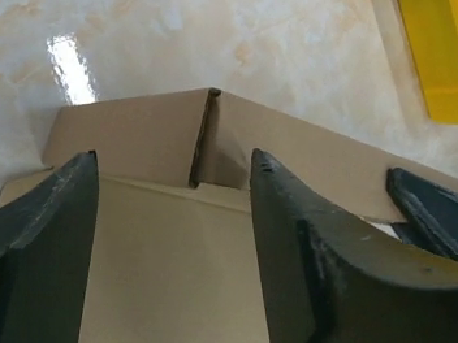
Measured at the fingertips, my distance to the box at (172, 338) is 192 millimeters.
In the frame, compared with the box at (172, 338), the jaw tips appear higher.
